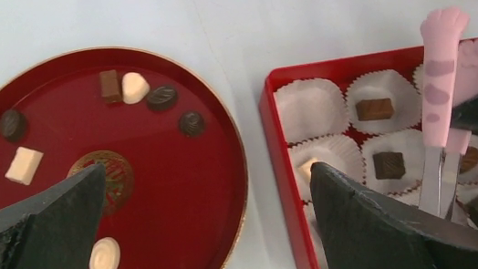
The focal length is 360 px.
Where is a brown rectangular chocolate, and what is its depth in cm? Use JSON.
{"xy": [373, 108], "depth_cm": 38.0}
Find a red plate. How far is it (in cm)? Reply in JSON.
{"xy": [176, 227], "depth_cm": 35.0}
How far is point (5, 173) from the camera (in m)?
0.372
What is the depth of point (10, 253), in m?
0.081
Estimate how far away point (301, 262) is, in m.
0.315
